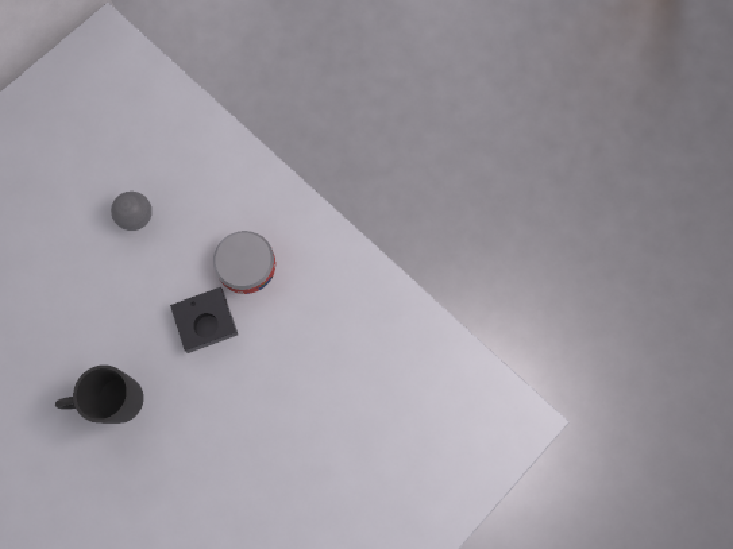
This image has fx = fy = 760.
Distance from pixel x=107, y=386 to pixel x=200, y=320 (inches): 6.0 inches
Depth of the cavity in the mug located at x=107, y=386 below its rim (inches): 2.9 inches
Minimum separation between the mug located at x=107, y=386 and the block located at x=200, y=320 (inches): 3.0 inches
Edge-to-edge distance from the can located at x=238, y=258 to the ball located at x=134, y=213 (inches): 4.3 inches
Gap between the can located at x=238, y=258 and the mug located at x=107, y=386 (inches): 6.9 inches
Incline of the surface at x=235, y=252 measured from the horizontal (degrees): 0°
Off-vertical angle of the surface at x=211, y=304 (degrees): 90°
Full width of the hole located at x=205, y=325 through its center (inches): 1.3 inches
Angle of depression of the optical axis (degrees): 75°
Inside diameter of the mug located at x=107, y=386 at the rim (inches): 2.5 inches
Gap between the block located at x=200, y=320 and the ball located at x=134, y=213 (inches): 4.8 inches
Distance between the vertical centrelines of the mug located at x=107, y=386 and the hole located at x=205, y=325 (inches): 6.0 inches
